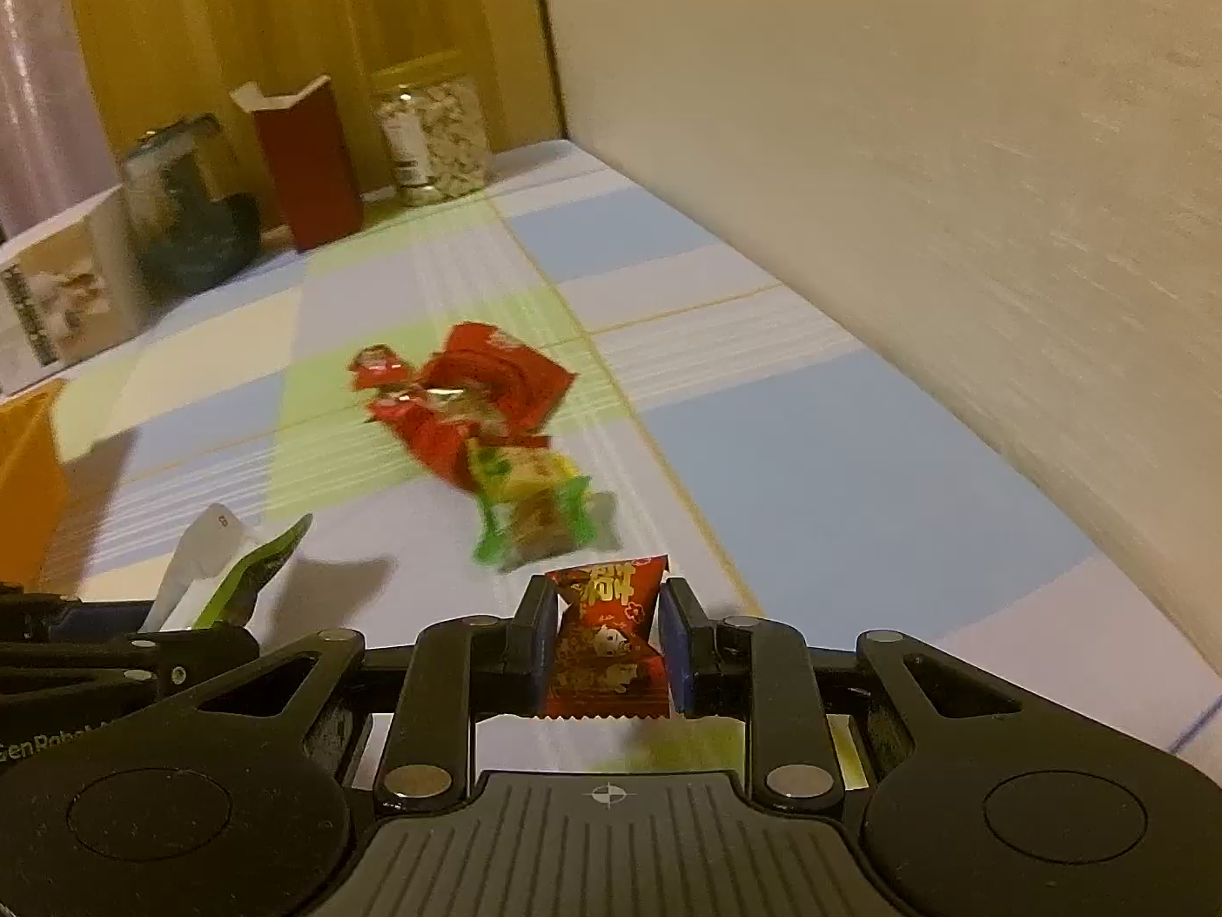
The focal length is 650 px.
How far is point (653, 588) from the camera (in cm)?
13.9
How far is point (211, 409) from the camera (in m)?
0.356
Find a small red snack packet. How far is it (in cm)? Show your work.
Location: (520, 379)
Endpoints: (444, 348), (556, 406)
Size in pixels = √((556 − 444)² + (406 − 348)²) = 126 px
True size ≈ 5.8 cm
Distance from the camera = focal length × true size ÷ size in pixels = 650 × 5.8 ÷ 126 = 29.9 cm
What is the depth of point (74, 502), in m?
0.305
